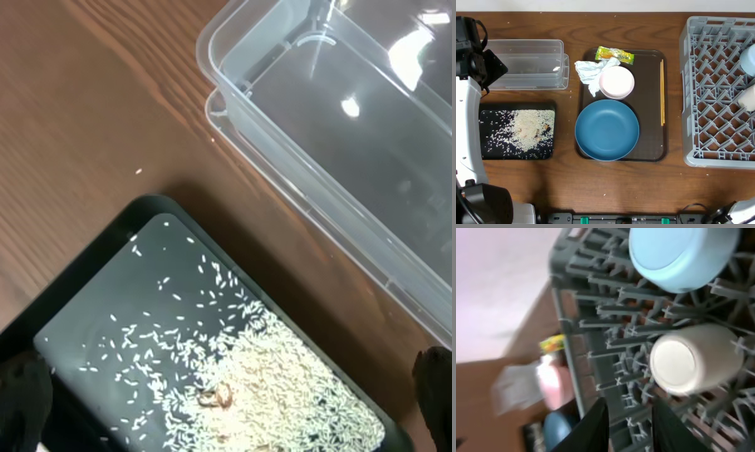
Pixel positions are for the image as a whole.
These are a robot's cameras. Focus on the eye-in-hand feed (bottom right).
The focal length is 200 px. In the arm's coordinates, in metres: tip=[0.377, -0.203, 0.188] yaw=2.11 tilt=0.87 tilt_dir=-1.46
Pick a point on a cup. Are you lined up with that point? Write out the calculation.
Cup: at (693, 358)
Spot straight below the gripper: (745, 362)
Gap right in the picture ≈ -0.020 m
Gap up in the picture ≈ 0.010 m
Picture right, in the arm's axes = (cos(yaw), sin(yaw)) = (cos(2.11), sin(2.11)) = (-0.513, 0.858)
Picture up, in the arm's axes = (-sin(yaw), cos(yaw)) = (-0.858, -0.513)
Move = gap right × picture right + gap up × picture up = -0.020 × (-0.513, 0.858) + 0.010 × (-0.858, -0.513) = (0.002, -0.022) m
Target = tip + move = (0.377, -0.203) + (0.002, -0.022) = (0.379, -0.225) m
Length of the move = √(0.002² + (-0.022)²) = 0.022 m
Lined up (within 0.02 m)? 0.022 ≥ 0.02, so no
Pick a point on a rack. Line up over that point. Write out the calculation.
Rack: at (590, 309)
Spot straight below the gripper: (745, 362)
Gap right in the picture ≈ -0.291 m
Gap up in the picture ≈ 0.061 m
Picture right, in the arm's axes = (cos(yaw), sin(yaw)) = (cos(2.11), sin(2.11)) = (-0.513, 0.858)
Picture up, in the arm's axes = (-sin(yaw), cos(yaw)) = (-0.858, -0.513)
Move = gap right × picture right + gap up × picture up = -0.291 × (-0.513, 0.858) + 0.061 × (-0.858, -0.513) = (0.097, -0.281) m
Target = tip + move = (0.377, -0.203) + (0.097, -0.281) = (0.474, -0.484) m
Length of the move = √(0.097² + (-0.281)²) = 0.297 m
Lined up before the move (within 0.02 m)? 0.297 ≥ 0.02, so no
